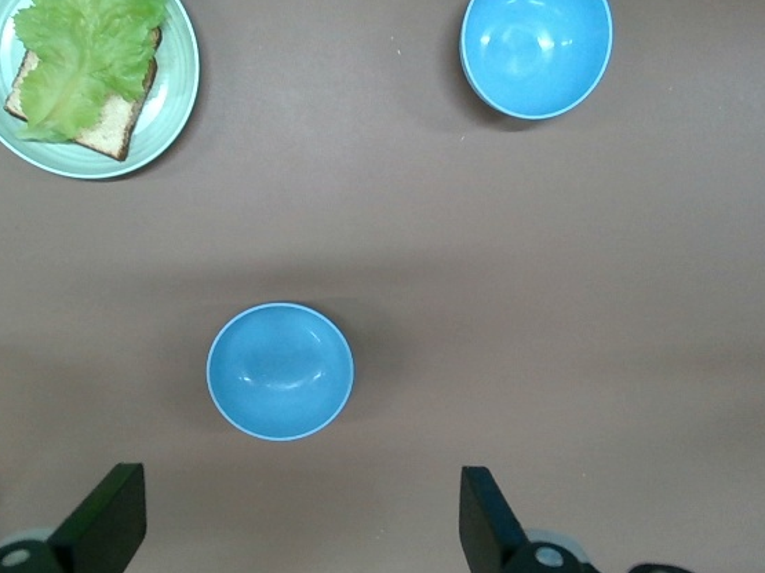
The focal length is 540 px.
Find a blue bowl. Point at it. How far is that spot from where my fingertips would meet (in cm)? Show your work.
Where the fingertips would meet: pixel (305, 477), depth ~ 16.4 cm
Blue bowl: pixel (538, 25), depth ~ 49.7 cm
Forward = object depth - fingertip depth = 49.7 - 16.4 = 33.3 cm
Right of the fingertips ~ 19.7 cm
Down from the fingertips ~ -29.7 cm
Straight-line distance = sqrt(forward**2 + right**2 + down**2) = sqrt(33.3**2 + 19.7**2 + (-29.7)**2) = 48.8 cm
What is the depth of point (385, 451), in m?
0.576
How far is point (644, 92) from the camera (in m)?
0.526
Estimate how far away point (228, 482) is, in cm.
56.9
